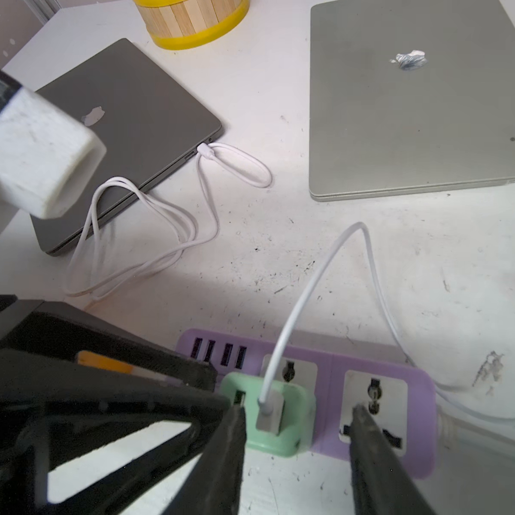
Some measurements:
The purple power strip lies roughly 10 centimetres from the fingertips.
The axial distance from the jaws to the green charger is 3 centimetres.
Horizontally, the green charger is offset from the gripper to the left.
